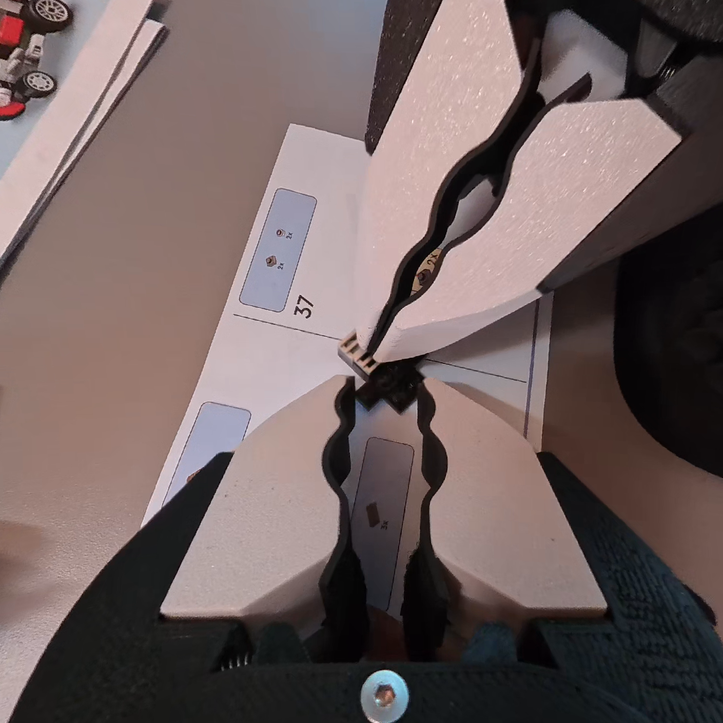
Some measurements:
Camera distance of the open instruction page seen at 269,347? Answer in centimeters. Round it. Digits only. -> 16
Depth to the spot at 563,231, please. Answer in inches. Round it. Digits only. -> 4
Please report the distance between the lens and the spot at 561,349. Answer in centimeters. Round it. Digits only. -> 16
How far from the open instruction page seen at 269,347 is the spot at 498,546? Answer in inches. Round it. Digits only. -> 4
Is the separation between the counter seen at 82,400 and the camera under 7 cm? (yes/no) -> No
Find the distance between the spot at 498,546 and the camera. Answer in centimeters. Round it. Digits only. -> 7
